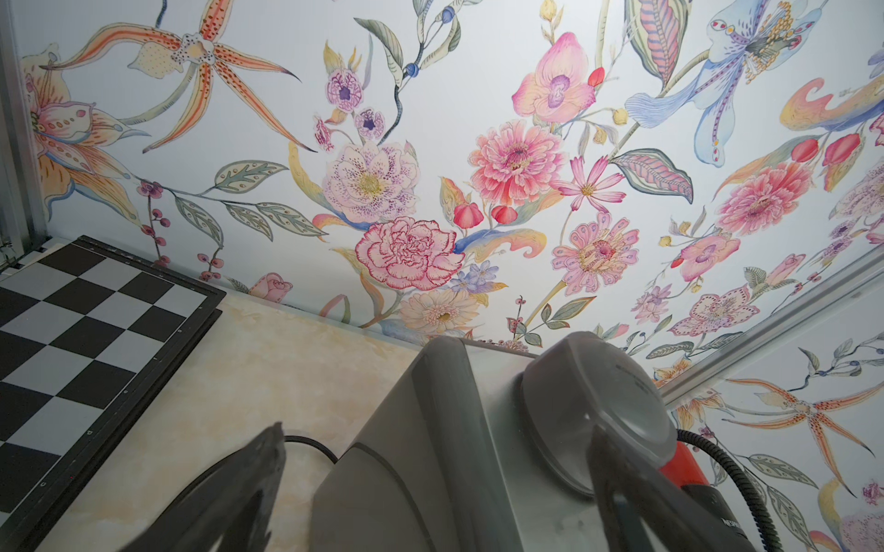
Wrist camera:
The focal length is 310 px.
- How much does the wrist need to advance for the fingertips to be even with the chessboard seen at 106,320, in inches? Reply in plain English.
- Depth-wise, along the approach, the chessboard seen at 106,320 lies in front of the fingers by 7.5 inches.
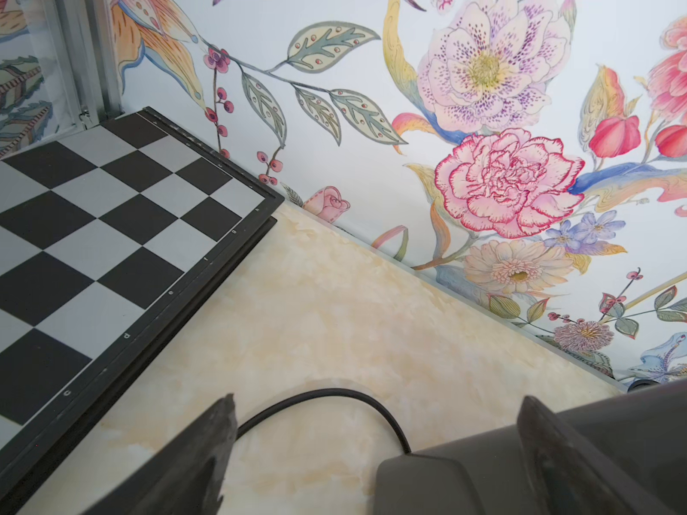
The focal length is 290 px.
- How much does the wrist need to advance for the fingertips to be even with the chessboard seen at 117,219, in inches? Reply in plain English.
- Depth-wise, along the approach, the chessboard seen at 117,219 lies in front of the fingers by 5.6 inches.
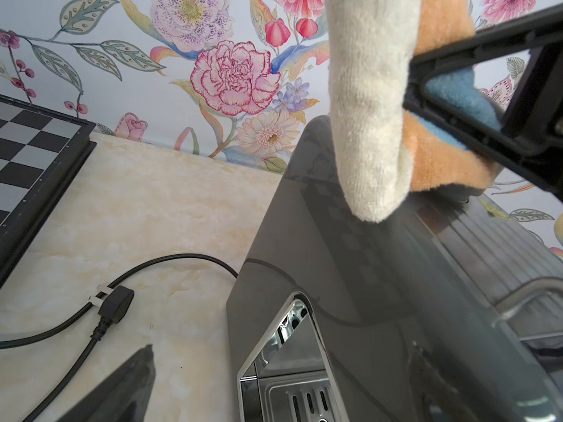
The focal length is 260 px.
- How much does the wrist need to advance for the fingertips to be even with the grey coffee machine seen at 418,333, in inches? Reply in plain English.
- Depth-wise, along the approach, the grey coffee machine seen at 418,333 lies in front of the fingers by 0.2 inches.
